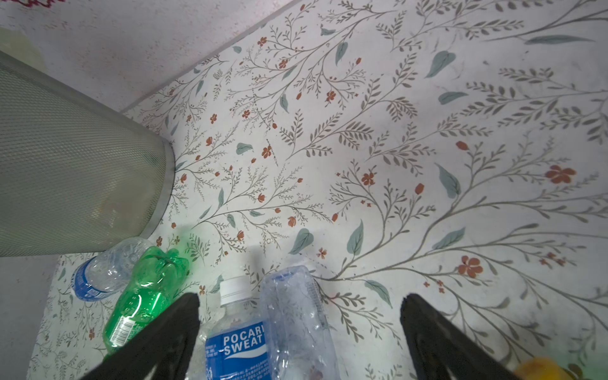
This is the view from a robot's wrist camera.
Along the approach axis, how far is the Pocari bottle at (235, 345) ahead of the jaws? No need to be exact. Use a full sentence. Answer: The Pocari bottle at (235, 345) lies ahead of the gripper tips, along the gripper axis, by 4 centimetres.
